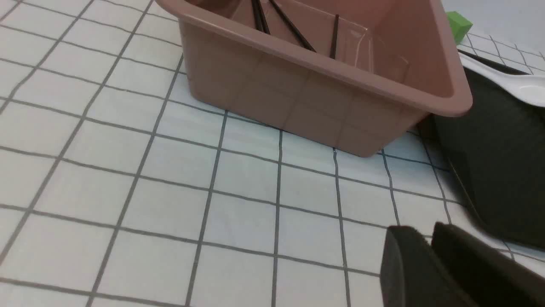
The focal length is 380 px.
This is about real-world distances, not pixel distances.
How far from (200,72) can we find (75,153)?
0.101 m

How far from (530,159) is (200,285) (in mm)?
370

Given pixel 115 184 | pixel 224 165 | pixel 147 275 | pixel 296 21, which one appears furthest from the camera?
pixel 296 21

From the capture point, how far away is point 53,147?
0.247 meters

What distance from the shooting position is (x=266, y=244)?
0.246 meters

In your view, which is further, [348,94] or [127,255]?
[348,94]

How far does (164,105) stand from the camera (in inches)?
11.87

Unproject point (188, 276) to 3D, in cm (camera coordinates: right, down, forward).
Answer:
(-4.8, 6.7, 21.7)

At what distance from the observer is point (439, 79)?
0.977 ft

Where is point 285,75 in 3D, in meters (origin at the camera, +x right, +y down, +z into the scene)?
(0.008, -0.057, 0.264)

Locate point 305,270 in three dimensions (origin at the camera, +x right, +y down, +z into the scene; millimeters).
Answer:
(20, 70, 242)

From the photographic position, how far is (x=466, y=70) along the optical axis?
0.502m

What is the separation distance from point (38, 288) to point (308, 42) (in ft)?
1.152

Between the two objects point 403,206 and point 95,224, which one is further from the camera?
point 403,206

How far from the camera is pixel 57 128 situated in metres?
0.258

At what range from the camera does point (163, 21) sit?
1.246 feet

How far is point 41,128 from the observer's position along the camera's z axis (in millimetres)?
254

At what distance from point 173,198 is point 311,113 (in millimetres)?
120

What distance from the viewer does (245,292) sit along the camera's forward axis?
220 millimetres

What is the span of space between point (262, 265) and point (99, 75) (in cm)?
19.6

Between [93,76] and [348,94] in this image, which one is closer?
[348,94]

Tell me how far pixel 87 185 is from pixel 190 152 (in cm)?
7.1

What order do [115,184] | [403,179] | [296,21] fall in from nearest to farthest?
[115,184] < [403,179] < [296,21]
